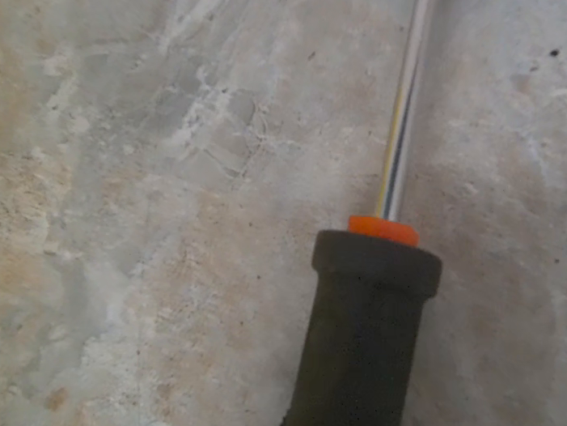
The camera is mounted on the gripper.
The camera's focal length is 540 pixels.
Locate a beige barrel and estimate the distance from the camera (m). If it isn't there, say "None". None
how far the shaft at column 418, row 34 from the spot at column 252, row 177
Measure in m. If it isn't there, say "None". 0.047 m.
